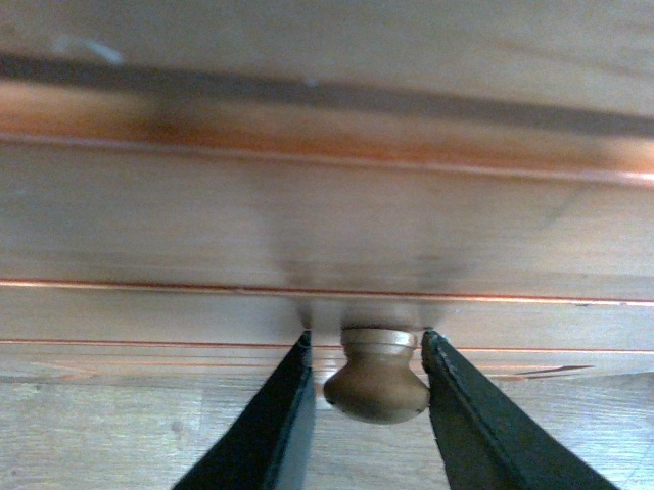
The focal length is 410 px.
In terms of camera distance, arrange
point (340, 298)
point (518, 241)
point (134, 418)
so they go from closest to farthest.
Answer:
point (518, 241) < point (340, 298) < point (134, 418)

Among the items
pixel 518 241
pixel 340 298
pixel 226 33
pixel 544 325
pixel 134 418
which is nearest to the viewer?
pixel 226 33

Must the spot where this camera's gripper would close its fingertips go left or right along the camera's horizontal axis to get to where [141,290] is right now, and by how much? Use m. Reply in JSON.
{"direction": "left", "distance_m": 0.040}

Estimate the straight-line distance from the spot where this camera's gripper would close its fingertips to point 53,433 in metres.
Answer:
0.39

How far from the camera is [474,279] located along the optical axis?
2.64 inches

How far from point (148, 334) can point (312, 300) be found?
6.0 cm

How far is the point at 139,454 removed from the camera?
0.37m

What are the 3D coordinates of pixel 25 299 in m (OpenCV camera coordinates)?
(-0.057, 0.009, 0.076)

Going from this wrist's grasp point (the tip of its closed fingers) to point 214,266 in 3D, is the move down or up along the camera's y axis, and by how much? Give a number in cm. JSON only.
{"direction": "up", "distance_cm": 2.0}

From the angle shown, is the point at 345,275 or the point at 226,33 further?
the point at 345,275

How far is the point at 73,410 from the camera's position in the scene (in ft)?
1.22

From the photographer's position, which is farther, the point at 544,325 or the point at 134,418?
the point at 134,418

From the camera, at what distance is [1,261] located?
6.2 cm

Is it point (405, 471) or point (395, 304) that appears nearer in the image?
point (395, 304)

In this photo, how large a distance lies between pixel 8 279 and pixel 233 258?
1.59 inches

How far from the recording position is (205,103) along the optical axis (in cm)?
3.4

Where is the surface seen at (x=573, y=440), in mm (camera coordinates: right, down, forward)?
(253, 196, 414)

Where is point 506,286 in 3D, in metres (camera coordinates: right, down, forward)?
(0.031, 0.006, 0.070)

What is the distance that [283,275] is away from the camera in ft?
0.22

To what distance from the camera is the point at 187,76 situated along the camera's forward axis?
3.1cm

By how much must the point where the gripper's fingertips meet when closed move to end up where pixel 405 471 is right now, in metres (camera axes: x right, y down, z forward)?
(0.066, 0.190, 0.287)

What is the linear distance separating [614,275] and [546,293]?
1.1 centimetres

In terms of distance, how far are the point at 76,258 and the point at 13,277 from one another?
0.052ft

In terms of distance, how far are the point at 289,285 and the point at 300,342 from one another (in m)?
0.02

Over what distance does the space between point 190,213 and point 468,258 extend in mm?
39

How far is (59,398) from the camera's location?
374 mm

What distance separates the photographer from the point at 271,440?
0.06 meters
